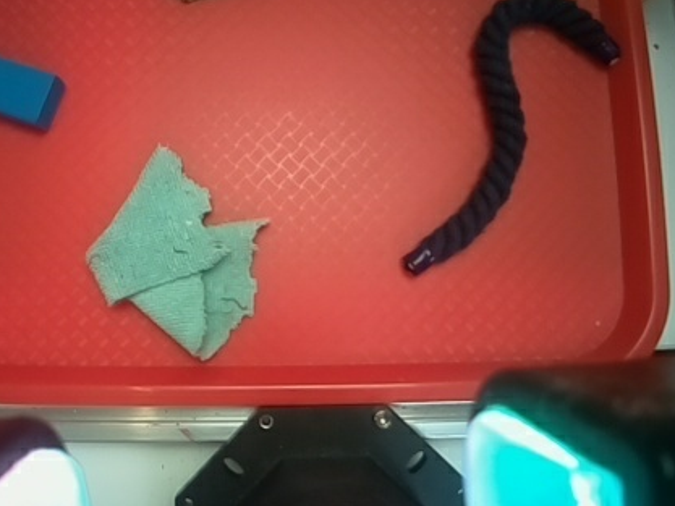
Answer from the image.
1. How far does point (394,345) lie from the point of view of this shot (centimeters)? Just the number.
29.7
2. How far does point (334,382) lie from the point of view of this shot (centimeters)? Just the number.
27.9
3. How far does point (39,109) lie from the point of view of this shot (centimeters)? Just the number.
27.4
